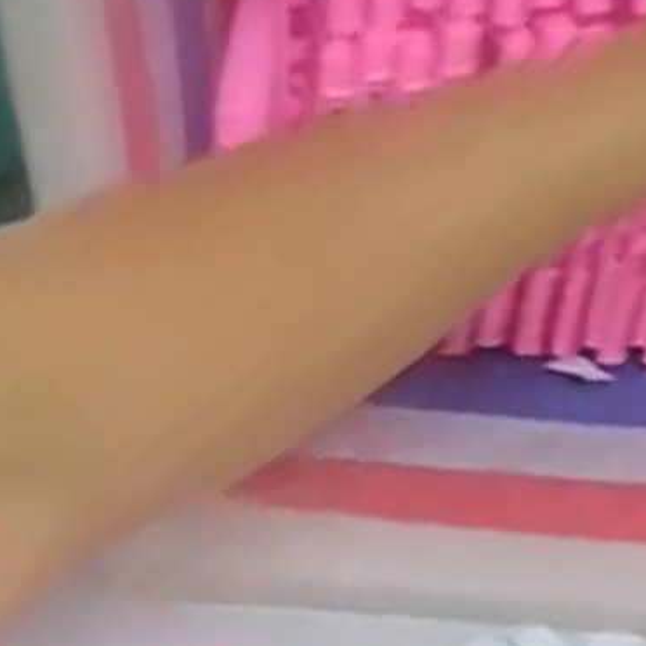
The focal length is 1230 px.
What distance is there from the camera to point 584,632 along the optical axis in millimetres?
506

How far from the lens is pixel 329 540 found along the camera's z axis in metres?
0.523

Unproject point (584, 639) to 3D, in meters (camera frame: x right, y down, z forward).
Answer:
(0.108, 0.132, 0.504)

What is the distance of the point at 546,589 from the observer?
0.521 m

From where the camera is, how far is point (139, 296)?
27.7 centimetres

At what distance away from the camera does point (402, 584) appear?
0.519 m

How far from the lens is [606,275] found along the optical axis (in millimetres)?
593

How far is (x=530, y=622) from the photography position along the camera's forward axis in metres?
0.511

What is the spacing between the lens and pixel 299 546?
51.8cm

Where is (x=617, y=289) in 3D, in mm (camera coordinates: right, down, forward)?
(139, -15, 598)

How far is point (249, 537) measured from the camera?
513 mm
